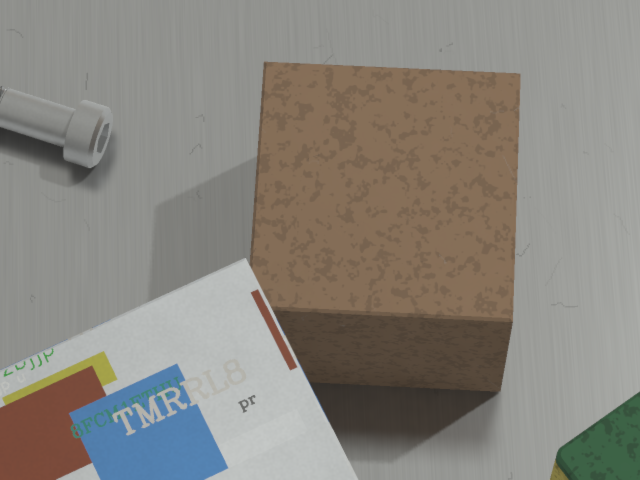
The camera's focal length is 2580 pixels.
> The point at [378, 93] — depth (m)?
0.697 m.
> Please determine how far apart the point at [76, 227] and the box at [389, 221] are. Report lengths in m.
0.112 m.
> Along the viewing direction, how far away is the box at [389, 221] (m)?
0.684 m.
